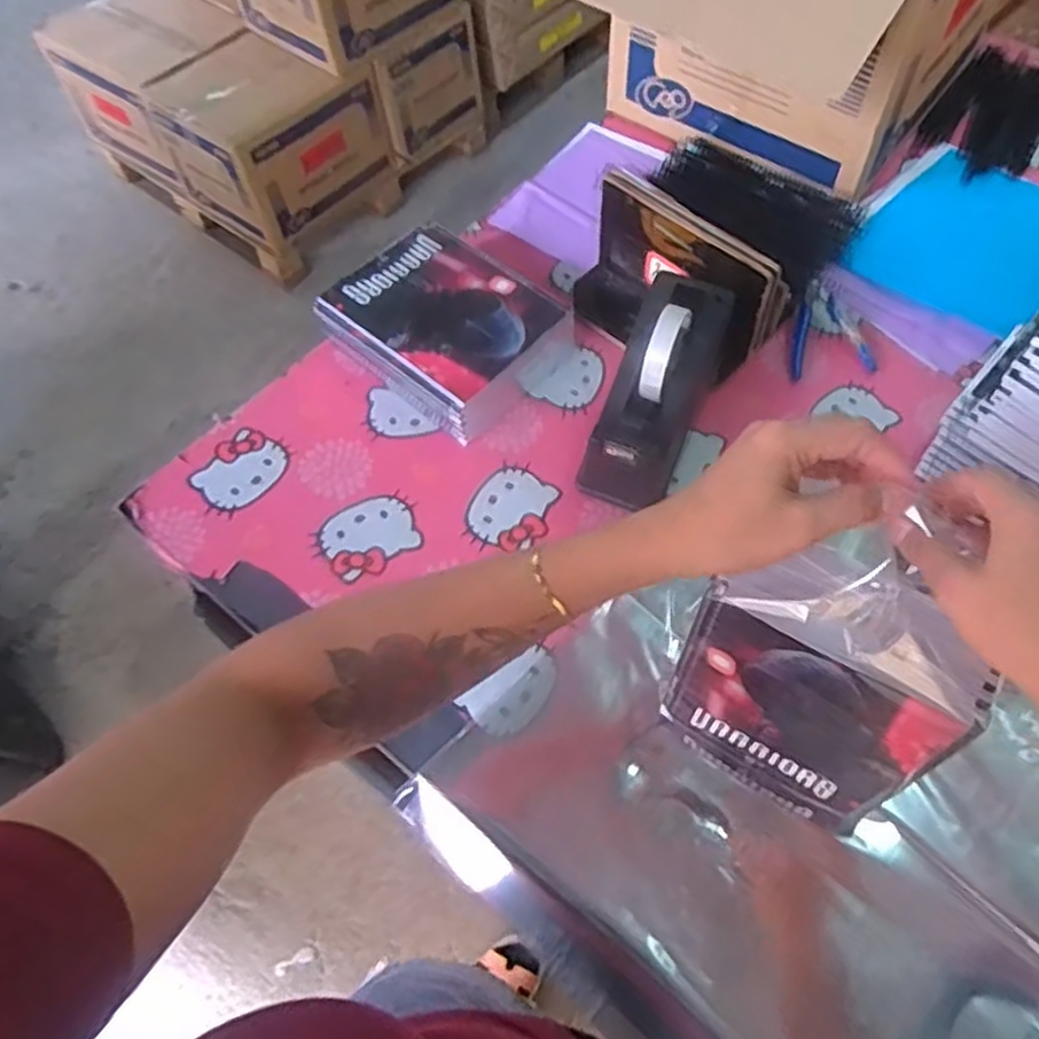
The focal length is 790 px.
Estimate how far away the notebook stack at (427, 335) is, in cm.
77.9
